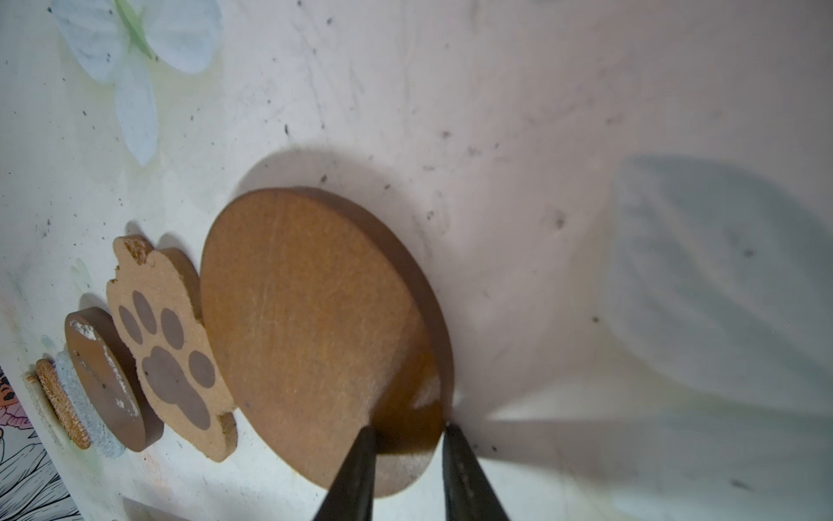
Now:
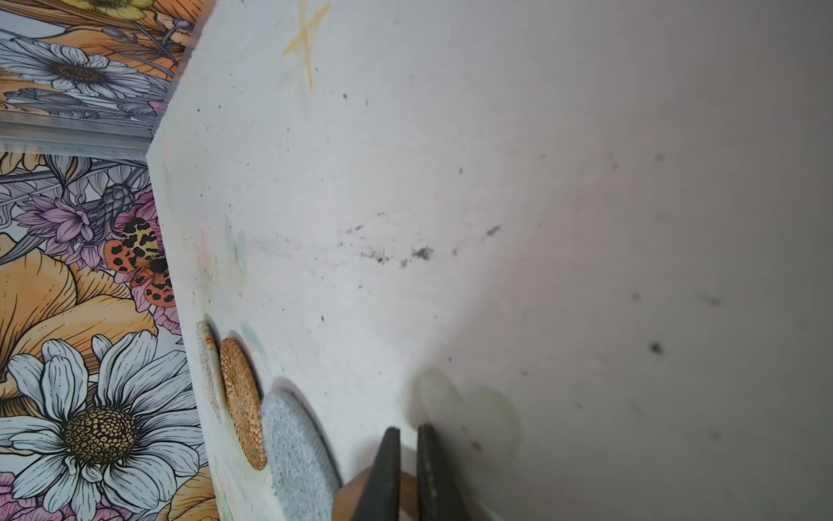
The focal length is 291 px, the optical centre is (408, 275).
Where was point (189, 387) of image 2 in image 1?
[58, 476]
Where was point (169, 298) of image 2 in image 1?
[10, 395]
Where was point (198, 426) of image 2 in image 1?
[80, 512]
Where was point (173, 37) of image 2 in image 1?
out of view
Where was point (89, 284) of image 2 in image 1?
out of view
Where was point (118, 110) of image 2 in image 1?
out of view
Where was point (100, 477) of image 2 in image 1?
out of view
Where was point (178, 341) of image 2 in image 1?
[34, 435]
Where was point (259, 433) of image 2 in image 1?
[72, 408]
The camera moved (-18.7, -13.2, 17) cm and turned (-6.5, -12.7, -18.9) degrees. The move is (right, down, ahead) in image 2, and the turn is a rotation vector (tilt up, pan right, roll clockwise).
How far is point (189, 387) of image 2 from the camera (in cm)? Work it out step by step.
Same point in image 1: (58, 476)
Lens distortion: small, but non-square pixels can throw off triangulation
Depth by eye ≈ 57.9 cm
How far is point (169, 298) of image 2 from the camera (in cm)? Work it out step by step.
Same point in image 1: (10, 395)
Lens distortion: small, but non-square pixels can throw off triangulation
Depth by eye ≈ 54.7 cm
